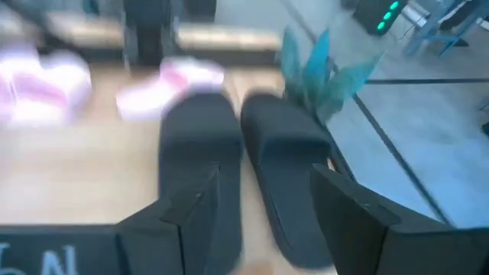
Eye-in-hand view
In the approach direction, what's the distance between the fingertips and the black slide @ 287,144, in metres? That'd be 0.162 m.
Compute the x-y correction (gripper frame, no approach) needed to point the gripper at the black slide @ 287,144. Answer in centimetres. Go 3.8 cm to the right and 5.1 cm down.
